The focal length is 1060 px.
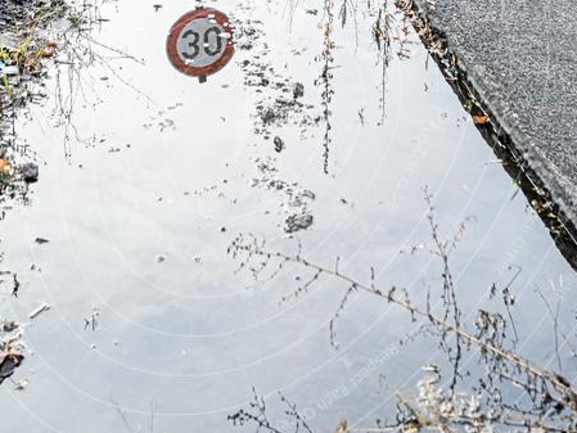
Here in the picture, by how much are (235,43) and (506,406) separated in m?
2.27

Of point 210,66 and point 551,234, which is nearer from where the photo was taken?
point 551,234

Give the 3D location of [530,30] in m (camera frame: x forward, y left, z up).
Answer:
(4.34, -0.99, 0.76)

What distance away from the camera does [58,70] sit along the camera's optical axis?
433cm

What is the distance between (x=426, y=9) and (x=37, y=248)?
208cm

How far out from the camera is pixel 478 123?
395cm

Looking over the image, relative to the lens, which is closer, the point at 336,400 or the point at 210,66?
the point at 336,400

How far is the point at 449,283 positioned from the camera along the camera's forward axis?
3.26 metres

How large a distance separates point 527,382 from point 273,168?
50.4 inches

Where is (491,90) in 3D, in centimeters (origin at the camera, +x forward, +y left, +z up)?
(398, -76, 47)

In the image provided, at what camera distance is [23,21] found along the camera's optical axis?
15.1 ft

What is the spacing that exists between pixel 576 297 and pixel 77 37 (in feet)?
8.04

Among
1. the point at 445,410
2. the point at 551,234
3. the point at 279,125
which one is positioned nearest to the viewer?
the point at 445,410

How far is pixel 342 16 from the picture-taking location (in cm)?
473

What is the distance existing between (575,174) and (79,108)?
6.14ft

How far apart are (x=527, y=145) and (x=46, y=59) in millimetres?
2006

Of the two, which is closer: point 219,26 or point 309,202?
point 309,202

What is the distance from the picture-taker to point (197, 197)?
3636 millimetres

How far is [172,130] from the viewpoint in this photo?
158 inches

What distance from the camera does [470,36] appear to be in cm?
431

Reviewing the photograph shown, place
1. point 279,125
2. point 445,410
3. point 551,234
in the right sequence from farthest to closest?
point 279,125 → point 551,234 → point 445,410

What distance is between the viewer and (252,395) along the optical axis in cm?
290

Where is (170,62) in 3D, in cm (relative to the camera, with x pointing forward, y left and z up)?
(440, 49, 65)
